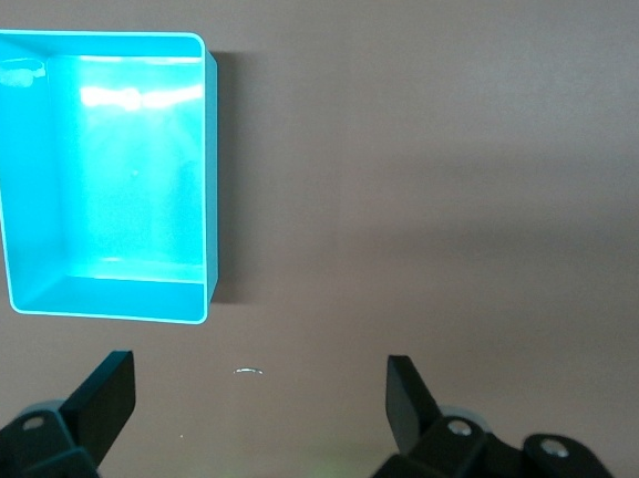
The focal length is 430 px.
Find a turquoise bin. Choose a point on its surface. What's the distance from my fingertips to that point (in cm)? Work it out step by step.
Where the fingertips would meet: pixel (261, 379), depth ≈ 16.4 cm
Turquoise bin: pixel (103, 115), depth ≈ 55.5 cm
Forward = object depth - fingertip depth = 55.5 - 16.4 = 39.1 cm
Right of the fingertips ≈ -23.0 cm
Down from the fingertips ≈ -19.4 cm
Distance = √(forward² + right² + down²) = √(39.1² + (-23.0)² + (-19.4)²) = 49.3 cm
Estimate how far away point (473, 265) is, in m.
0.572
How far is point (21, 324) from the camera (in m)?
0.627
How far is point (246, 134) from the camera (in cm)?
55.0
